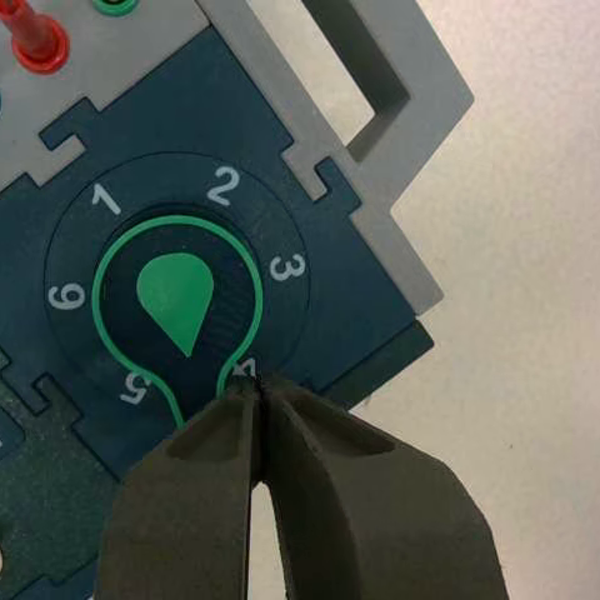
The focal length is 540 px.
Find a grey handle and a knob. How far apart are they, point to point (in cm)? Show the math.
Grey handle: at (393, 100), depth ≈ 15.6 cm
Knob: at (179, 314), depth ≈ 13.1 cm
Gap across the image ≈ 8.6 cm
Depth gap = 15.6 - 13.1 = 2.5 cm
Total distance = √(gap across the image² + depth gap²) = √(8.6² + 2.5²) = 9.0 cm
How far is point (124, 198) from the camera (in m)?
0.146
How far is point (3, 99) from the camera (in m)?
0.139
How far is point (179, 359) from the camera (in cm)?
13.5
